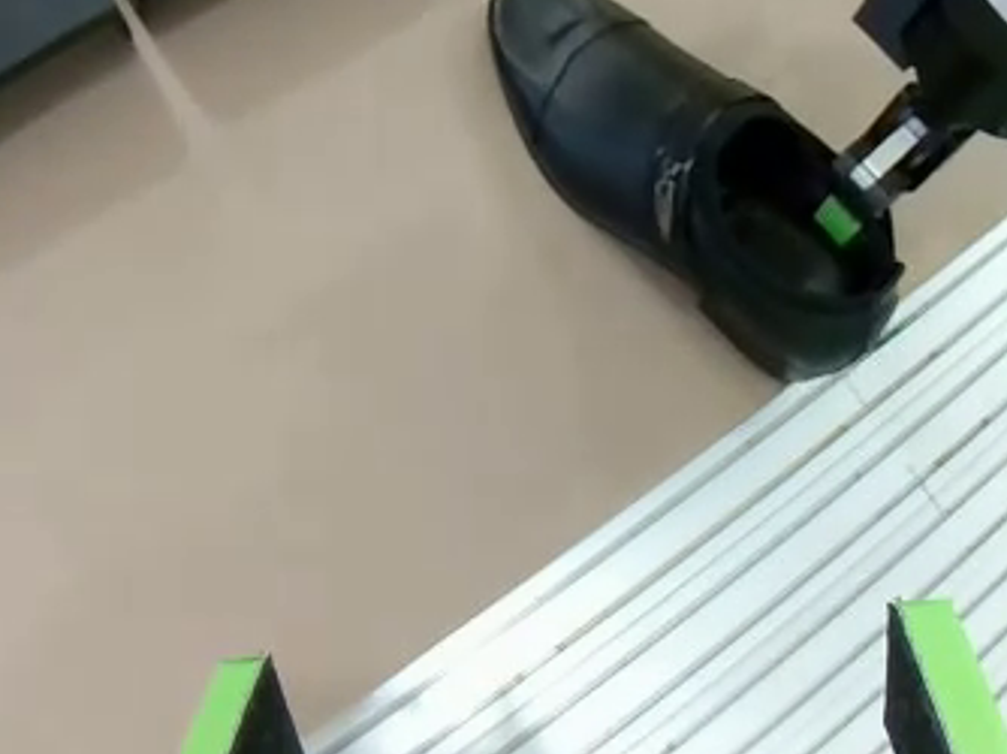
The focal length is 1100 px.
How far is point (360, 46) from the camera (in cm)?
57.6
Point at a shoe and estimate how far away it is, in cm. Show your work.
Location: (664, 149)
Edges: (624, 239), (748, 91)
Span in the image = √((748 - 624)² + (239 - 91)²) = 193 px
Actual span ≈ 9.6 cm
Depth = focal length × actual span / span in the image = 1100 × 9.6 / 193 = 54.7 cm
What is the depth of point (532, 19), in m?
0.564
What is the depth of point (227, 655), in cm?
48.3
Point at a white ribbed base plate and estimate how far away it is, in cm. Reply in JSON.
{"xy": [682, 668], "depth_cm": 65.5}
